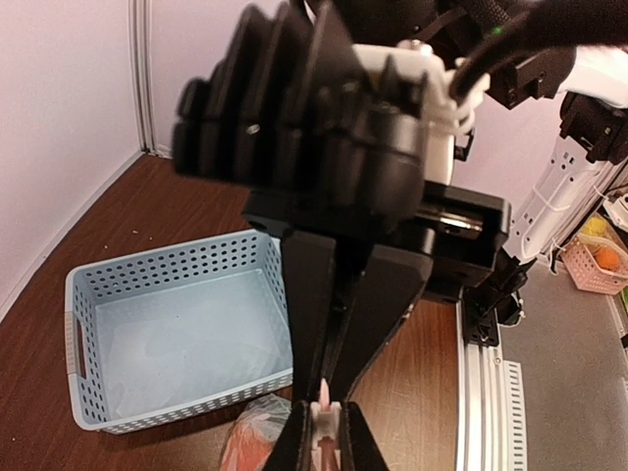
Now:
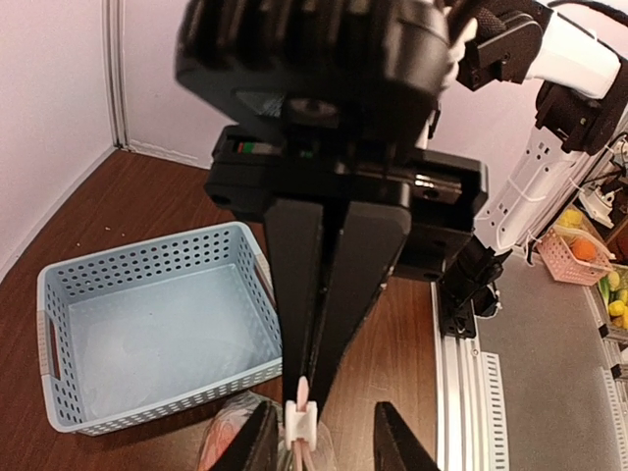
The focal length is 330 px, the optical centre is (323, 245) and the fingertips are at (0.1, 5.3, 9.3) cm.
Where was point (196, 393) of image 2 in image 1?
[221, 396]
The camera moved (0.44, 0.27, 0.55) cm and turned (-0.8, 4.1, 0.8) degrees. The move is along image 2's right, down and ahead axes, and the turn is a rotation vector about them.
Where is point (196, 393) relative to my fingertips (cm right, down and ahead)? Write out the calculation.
Match in image 1: (221, 396)
Lens distortion: too large to triangulate
Estimated depth: about 28.8 cm
Right of the camera: about -12.5 cm
Down from the camera: about 14.6 cm
Offset = (right, down, depth) - fingertips = (-12.5, 14.6, 28.8) - (0.1, 5.3, 9.3) = (-12.6, 9.3, 19.5) cm
Is that point where the fingertips would close? no
